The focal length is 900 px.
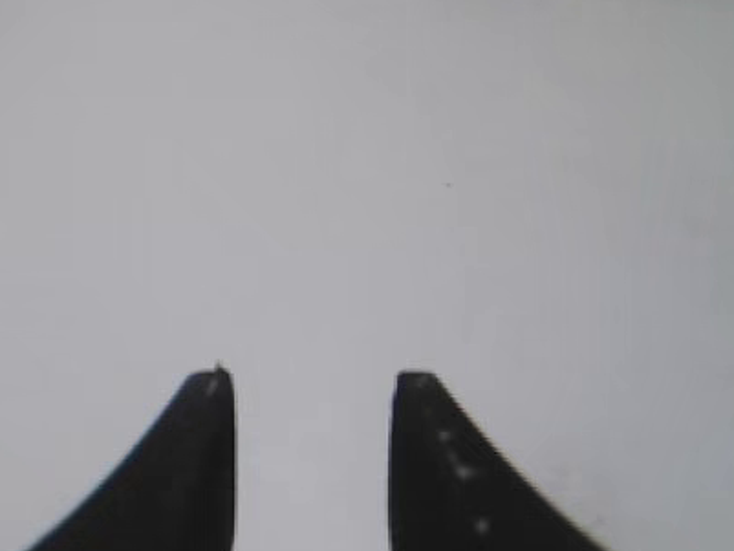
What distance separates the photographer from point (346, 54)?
0.469m

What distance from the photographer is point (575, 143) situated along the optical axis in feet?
1.416

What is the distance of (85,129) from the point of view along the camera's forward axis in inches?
17.25

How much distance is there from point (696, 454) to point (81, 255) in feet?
0.852

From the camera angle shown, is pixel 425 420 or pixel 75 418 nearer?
pixel 425 420

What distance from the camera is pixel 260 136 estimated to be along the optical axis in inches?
17.14

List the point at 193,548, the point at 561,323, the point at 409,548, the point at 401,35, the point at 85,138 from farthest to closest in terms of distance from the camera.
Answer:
the point at 401,35, the point at 85,138, the point at 561,323, the point at 409,548, the point at 193,548

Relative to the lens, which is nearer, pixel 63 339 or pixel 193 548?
pixel 193 548

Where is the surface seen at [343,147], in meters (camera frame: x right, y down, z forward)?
(-0.011, -0.062, 0.430)

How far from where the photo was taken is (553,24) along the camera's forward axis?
1.578 ft

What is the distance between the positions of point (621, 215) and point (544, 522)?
1.107 feet

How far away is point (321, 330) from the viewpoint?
373 millimetres

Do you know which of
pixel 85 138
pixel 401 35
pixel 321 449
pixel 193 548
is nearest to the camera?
pixel 193 548

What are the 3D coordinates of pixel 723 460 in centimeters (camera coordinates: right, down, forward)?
(12.6, 6.5, 34.4)

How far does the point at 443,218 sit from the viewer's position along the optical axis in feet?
1.331

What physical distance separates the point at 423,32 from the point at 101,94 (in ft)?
0.572

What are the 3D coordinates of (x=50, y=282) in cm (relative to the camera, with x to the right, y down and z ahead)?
(-13.8, 0.4, 38.6)

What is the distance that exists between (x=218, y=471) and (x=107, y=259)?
30.9cm

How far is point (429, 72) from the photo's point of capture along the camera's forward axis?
1.510 ft

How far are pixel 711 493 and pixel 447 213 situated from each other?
0.150 meters

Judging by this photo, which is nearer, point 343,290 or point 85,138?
point 343,290

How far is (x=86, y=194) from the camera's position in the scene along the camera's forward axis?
0.414 m

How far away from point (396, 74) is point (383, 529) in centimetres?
23.4
